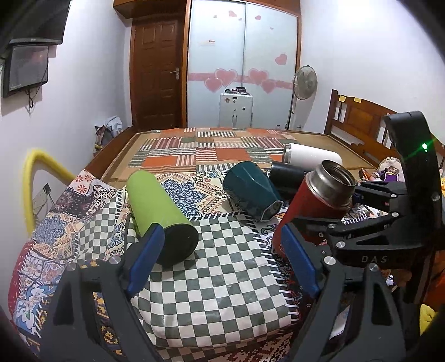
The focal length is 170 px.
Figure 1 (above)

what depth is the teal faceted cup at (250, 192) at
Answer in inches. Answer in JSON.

{"estimate_in": 9.8}

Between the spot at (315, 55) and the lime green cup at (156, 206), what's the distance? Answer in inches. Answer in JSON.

{"estimate_in": 93.8}

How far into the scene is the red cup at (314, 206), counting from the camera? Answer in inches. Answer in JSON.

{"estimate_in": 5.5}

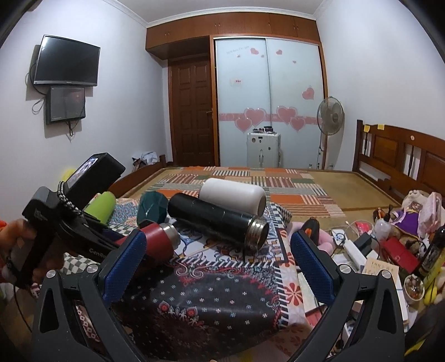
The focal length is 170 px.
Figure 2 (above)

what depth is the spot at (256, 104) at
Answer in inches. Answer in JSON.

{"estimate_in": 79.6}

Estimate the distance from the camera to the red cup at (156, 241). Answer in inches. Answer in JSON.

{"estimate_in": 8.8}

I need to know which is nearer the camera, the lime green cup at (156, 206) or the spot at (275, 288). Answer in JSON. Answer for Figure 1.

{"estimate": "spot at (275, 288)"}

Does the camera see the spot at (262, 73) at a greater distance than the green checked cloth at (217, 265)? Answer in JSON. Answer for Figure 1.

{"estimate": true}

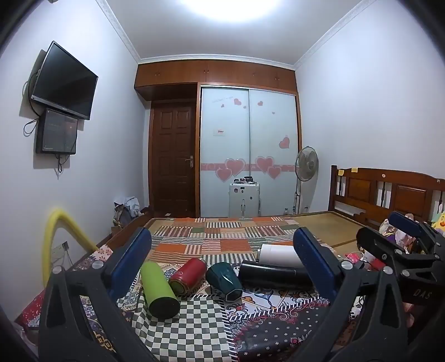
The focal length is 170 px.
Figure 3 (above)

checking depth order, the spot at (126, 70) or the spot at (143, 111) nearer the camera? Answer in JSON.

{"estimate": "spot at (126, 70)"}

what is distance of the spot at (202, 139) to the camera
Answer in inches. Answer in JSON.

{"estimate_in": 91.3}

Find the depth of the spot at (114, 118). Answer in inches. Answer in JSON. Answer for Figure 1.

{"estimate_in": 62.9}

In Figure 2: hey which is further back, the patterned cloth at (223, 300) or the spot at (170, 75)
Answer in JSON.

{"estimate": "spot at (170, 75)"}

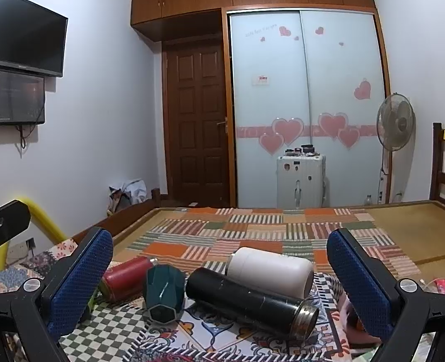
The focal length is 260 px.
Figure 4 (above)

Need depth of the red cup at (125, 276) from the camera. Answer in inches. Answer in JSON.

{"estimate_in": 16.5}

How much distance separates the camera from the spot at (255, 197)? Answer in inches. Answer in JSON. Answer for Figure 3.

{"estimate_in": 78.9}

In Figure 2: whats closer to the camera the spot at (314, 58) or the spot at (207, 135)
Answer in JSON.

{"estimate": "spot at (314, 58)"}

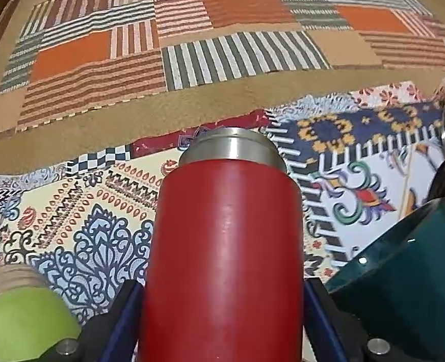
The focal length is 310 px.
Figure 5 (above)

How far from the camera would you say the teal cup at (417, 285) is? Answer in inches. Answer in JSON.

{"estimate_in": 3.6}

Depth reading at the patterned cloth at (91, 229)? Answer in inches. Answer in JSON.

{"estimate_in": 7.1}

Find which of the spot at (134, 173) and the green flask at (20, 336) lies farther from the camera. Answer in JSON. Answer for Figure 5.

{"estimate": "spot at (134, 173)"}

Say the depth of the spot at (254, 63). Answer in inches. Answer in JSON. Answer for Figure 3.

{"estimate_in": 87.7}

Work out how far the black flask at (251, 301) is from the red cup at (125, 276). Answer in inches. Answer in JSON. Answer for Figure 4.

{"estimate_in": 9.1}

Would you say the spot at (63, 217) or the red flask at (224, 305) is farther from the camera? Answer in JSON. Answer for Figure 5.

{"estimate": "spot at (63, 217)"}

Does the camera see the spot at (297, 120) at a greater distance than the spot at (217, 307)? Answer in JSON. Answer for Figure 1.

{"estimate": true}

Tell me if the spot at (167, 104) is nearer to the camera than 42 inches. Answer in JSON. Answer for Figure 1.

{"estimate": false}

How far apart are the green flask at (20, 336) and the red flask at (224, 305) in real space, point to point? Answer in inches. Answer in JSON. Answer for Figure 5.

{"estimate_in": 3.5}

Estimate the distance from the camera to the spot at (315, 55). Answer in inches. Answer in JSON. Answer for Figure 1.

{"estimate_in": 58.0}

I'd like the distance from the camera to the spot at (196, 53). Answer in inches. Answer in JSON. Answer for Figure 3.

{"estimate_in": 81.5}

